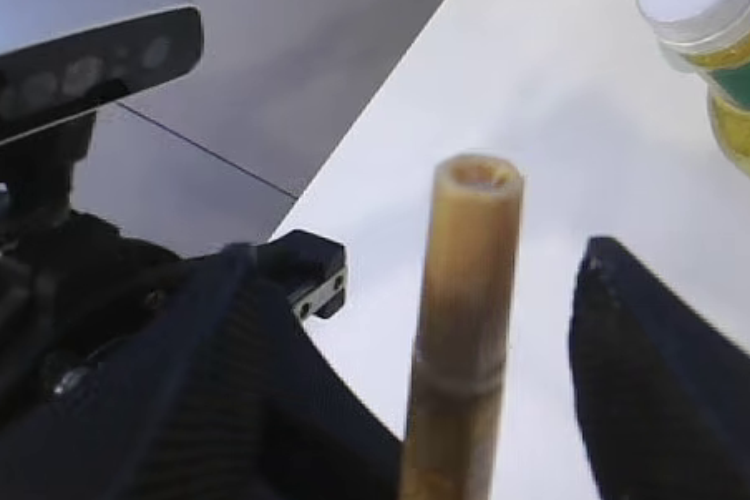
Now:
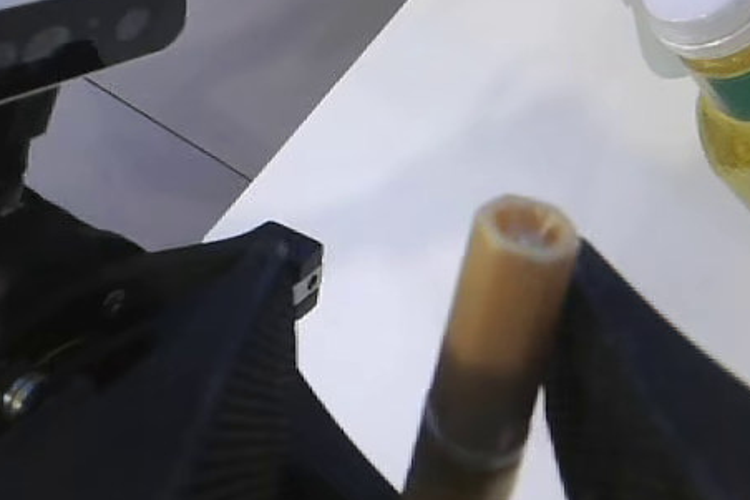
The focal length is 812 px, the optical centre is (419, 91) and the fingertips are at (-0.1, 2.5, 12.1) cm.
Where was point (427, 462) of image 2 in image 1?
[418, 399]
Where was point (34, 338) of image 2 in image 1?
[79, 333]
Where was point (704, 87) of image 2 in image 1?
[708, 80]
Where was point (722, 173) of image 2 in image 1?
[737, 162]
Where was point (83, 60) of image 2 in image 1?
[114, 87]
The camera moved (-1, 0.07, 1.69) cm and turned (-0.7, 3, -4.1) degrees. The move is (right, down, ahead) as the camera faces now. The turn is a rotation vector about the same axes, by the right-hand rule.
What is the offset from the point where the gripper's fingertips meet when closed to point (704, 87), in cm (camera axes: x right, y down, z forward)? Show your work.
Match in image 1: (708, 80)
Lens distortion: small
With the camera's turn undone = (708, 80) rotated by (0.7, -3, 4.1) degrees = (661, 89)
Parallax in x = 661 - 704 = -43 px
Pixels from centre = 661 - 419 = 242 px
Depth = (focal length * move right - pixels from centre * move ahead) / parallax = (812 * (-1) - 242 * 1.69) / (-43) = (-812 - 408.98) / (-43) = -1220.98 / (-43) = 28.4 cm
Right of the camera = (x - centre x) * depth / focal length = (704 - 419) * 28.4 / 812 = 10.0 cm
Down from the camera = (y - centre y) * depth / focal length = (87 - 91) * 28.4 / 812 = -0.1 cm
Offset = (right, down, depth) - fingertips = (10.0, -0.1, 28.4) - (-0.1, 2.5, 12.1) = (10.1, -2.6, 16.3) cm
Between the fingers? no
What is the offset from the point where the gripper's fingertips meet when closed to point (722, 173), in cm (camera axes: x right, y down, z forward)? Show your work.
Match in image 1: (737, 162)
Lens distortion: small
With the camera's turn undone = (737, 162) rotated by (0.7, -3, 4.1) degrees = (683, 171)
Parallax in x = 683 - 722 = -39 px
Pixels from centre = 683 - 419 = 264 px
Depth = (focal length * move right - pixels from centre * move ahead) / parallax = (812 * (-1) - 264 * 1.69) / (-39) = (-812 - 446.16) / (-39) = -1258.16 / (-39) = 32.3 cm
Right of the camera = (x - centre x) * depth / focal length = (722 - 419) * 32.3 / 812 = 12.1 cm
Down from the camera = (y - centre y) * depth / focal length = (173 - 91) * 32.3 / 812 = 3.3 cm
Offset = (right, down, depth) - fingertips = (12.1, 3.3, 32.3) - (-0.1, 2.5, 12.1) = (12.2, 0.8, 20.2) cm
Between the fingers? no
